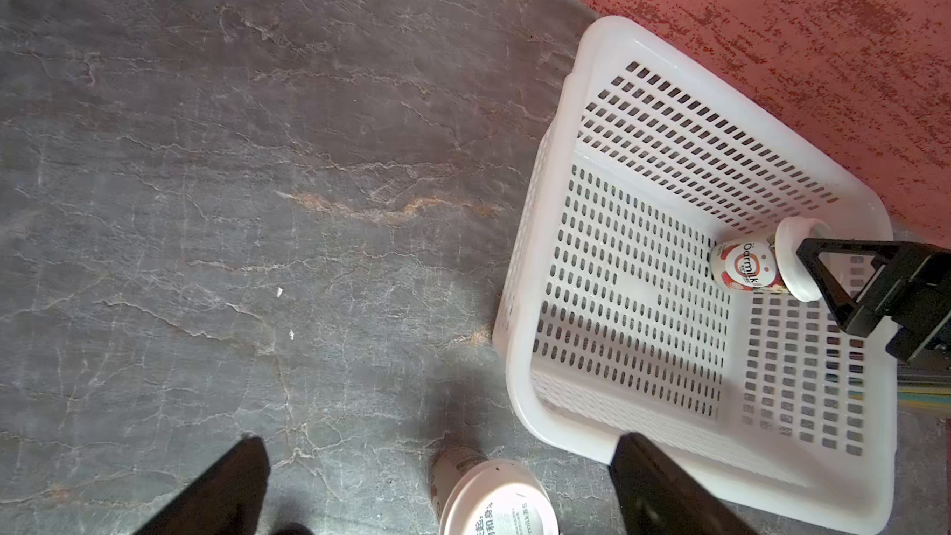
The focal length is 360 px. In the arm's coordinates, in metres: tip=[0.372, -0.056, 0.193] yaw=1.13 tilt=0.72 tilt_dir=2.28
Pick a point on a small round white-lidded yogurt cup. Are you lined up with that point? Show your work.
Small round white-lidded yogurt cup: at (496, 515)
Spot straight below the gripper: (357, 366)
Gap right in the picture ≈ 0.077 m
Gap up in the picture ≈ -0.076 m
Picture right, in the arm's axes = (cos(yaw), sin(yaw)) = (cos(1.13), sin(1.13)) = (0.427, 0.904)
Picture up, in the arm's axes = (-sin(yaw), cos(yaw)) = (-0.904, 0.427)
Move = gap right · picture right + gap up · picture up = 0.077 · (0.427, 0.904) + (-0.076) · (-0.904, 0.427) = (0.102, 0.037) m
New position = tip + move = (0.372, -0.056) + (0.102, 0.037) = (0.474, -0.019) m
Length of the move = √(0.102² + 0.037²) = 0.109 m
Lined up (within 0.02 m)? 0.109 ≥ 0.02, so no
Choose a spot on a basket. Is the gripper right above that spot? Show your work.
Basket: at (669, 167)
Spot straight below the gripper: (357, 366)
Gap right in the picture ≈ 0.280 m
Gap up in the picture ≈ 0.163 m
Picture right, in the arm's axes = (cos(yaw), sin(yaw)) = (cos(1.13), sin(1.13)) = (0.427, 0.904)
Picture up, in the arm's axes = (-sin(yaw), cos(yaw)) = (-0.904, 0.427)
Move = gap right · picture right + gap up · picture up = 0.280 · (0.427, 0.904) + 0.163 · (-0.904, 0.427) = (-0.028, 0.323) m
New position = tip + move = (0.372, -0.056) + (-0.028, 0.323) = (0.344, 0.267) m
Length of the move = √((-0.028)² + 0.323²) = 0.324 m
Lined up (within 0.02 m)? 0.324 ≥ 0.02, so no
